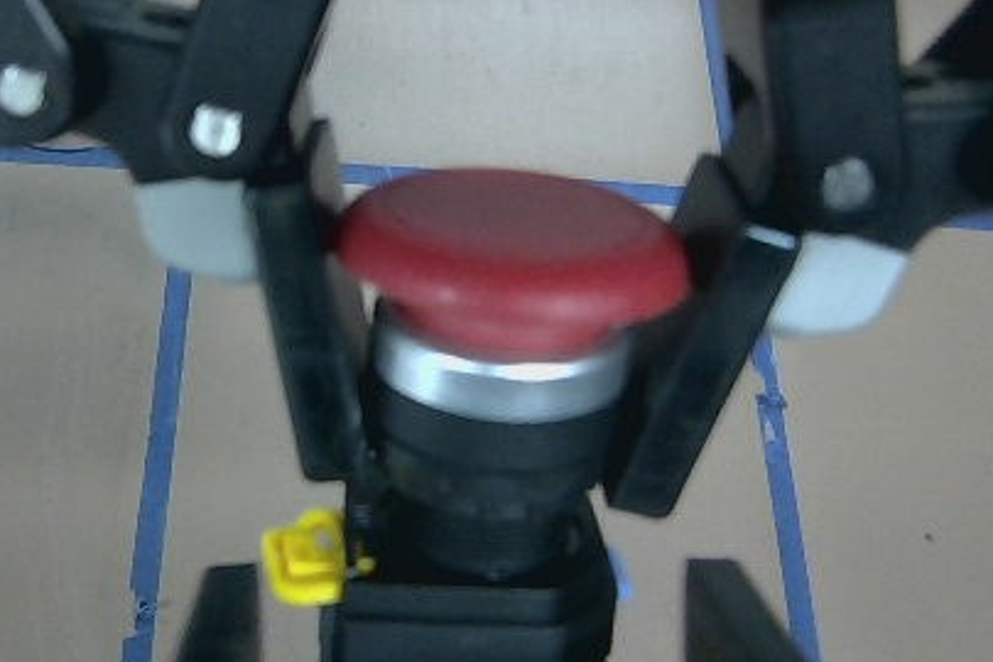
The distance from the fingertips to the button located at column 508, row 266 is 2.7 in.
